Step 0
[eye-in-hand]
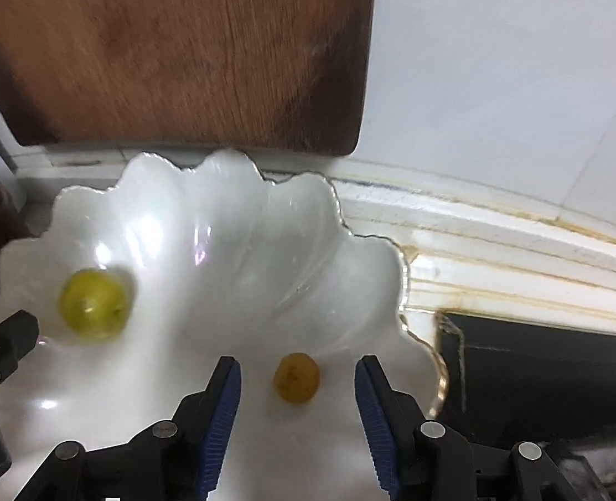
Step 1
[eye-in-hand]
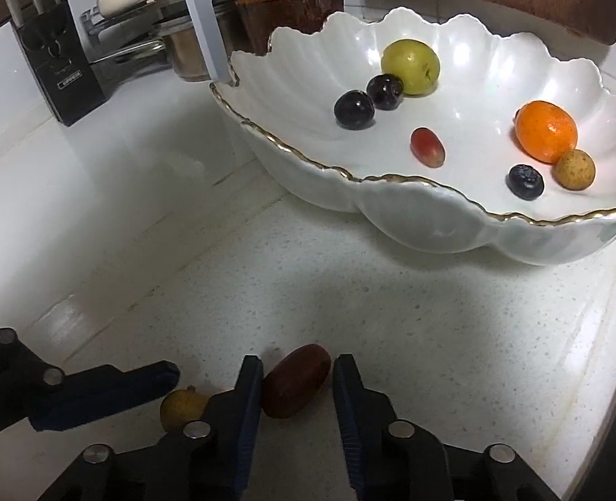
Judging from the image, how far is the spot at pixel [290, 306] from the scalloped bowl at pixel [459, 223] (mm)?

83 millimeters

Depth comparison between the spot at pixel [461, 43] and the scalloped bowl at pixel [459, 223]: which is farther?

the spot at pixel [461, 43]

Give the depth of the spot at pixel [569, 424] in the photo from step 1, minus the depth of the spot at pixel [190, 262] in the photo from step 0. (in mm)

-135 millimeters

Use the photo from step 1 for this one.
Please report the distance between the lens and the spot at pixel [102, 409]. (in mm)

91 millimeters

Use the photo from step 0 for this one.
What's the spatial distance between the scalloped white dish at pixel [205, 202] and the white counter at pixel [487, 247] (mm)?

202 millimeters

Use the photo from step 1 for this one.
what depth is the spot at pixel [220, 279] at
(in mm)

166 millimeters

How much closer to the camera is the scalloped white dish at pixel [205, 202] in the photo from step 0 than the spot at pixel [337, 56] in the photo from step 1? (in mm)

35 millimeters

